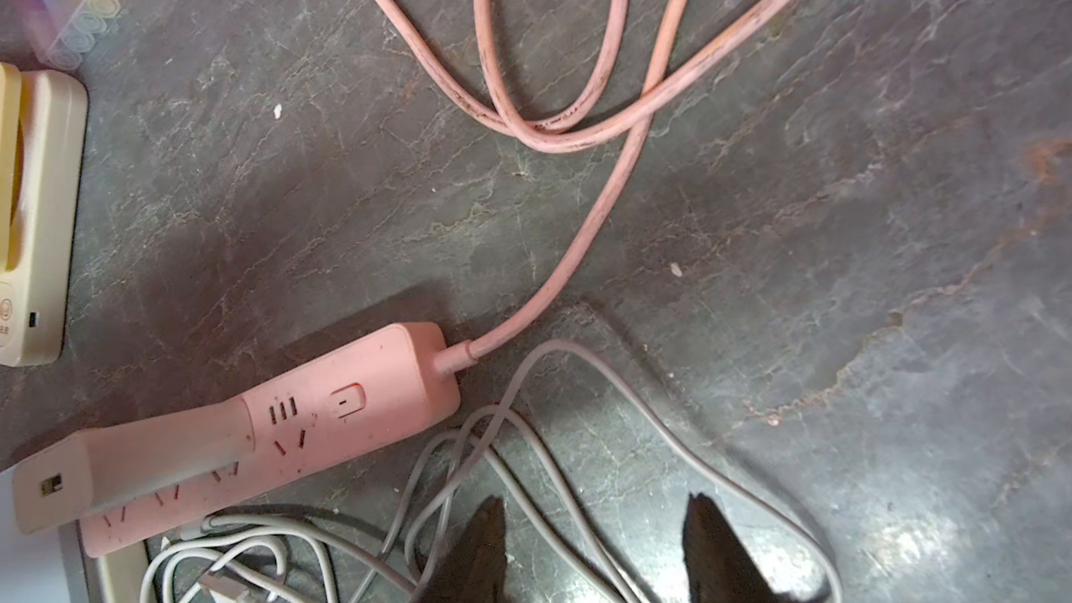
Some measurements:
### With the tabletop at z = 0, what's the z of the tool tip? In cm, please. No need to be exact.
about 10 cm

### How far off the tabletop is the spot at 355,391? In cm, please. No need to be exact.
about 3 cm

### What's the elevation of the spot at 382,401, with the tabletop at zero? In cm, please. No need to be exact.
about 3 cm

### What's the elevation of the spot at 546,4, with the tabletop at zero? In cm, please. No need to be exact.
about 0 cm

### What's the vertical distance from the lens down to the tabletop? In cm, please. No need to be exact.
about 20 cm

